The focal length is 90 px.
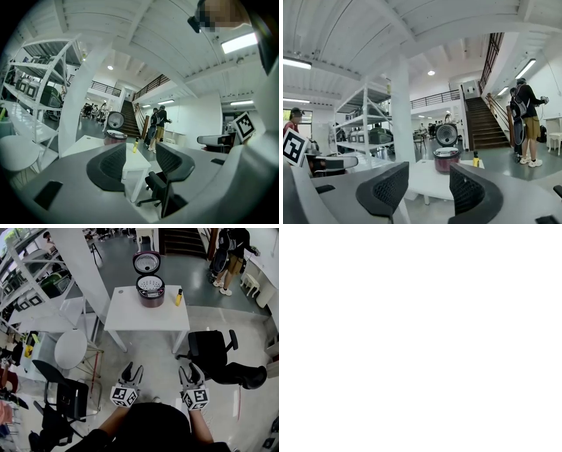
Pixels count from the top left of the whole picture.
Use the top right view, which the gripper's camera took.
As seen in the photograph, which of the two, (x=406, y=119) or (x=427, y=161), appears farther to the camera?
(x=406, y=119)

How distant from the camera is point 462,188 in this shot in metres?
0.068

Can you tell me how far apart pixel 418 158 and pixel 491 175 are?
9.847 ft

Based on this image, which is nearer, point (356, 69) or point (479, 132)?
point (356, 69)

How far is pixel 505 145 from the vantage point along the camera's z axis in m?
2.110

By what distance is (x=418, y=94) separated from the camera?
7.446m

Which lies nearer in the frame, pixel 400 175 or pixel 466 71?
pixel 400 175

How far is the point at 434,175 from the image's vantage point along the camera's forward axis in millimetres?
685

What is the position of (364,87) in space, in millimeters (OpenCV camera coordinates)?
(-798, -343, 1125)

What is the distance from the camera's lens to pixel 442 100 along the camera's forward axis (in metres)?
6.521

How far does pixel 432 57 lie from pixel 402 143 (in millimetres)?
5857

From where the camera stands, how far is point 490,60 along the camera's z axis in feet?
9.216

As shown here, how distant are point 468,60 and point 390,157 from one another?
751.4 centimetres

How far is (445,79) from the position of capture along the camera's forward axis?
646.0 cm

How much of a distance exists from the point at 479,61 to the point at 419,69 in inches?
172.21

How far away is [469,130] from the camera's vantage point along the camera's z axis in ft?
8.423

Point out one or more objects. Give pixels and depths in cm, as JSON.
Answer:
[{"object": "cooker", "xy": [446, 159], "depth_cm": 63.6}]

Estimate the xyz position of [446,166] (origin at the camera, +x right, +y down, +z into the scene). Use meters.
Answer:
(0.189, 0.436, 0.631)
